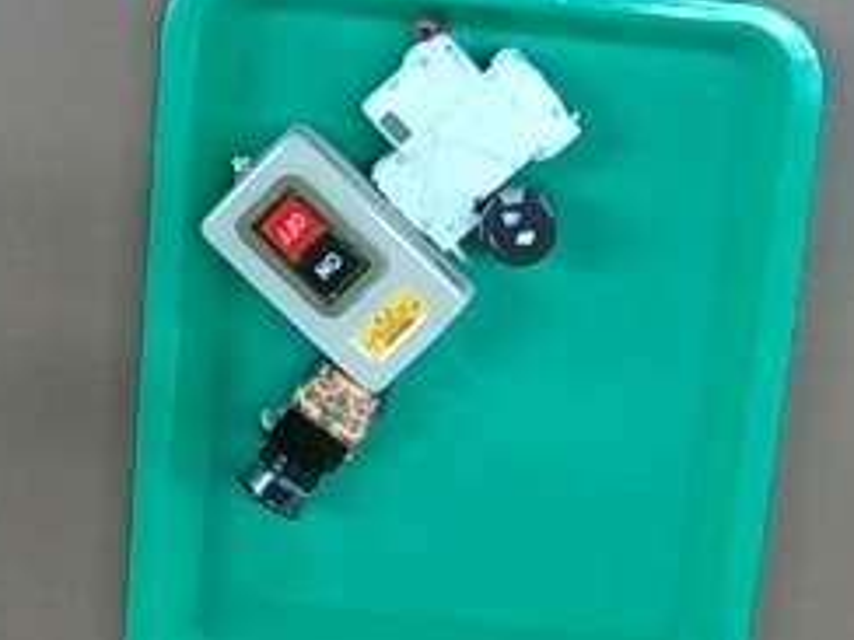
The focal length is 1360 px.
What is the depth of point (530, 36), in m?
0.558
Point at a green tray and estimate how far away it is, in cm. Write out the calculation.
Location: (519, 582)
Endpoints: (144, 327), (781, 392)
Size in the image = √((781 − 144)² + (392 − 327)²) = 640 px
Real size ≈ 26.2 cm
Distance from the camera = focal length × real size ÷ size in the image = 1360 × 26.2 ÷ 640 = 55.7 cm
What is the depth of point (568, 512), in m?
0.592
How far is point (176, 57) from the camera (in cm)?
53.6
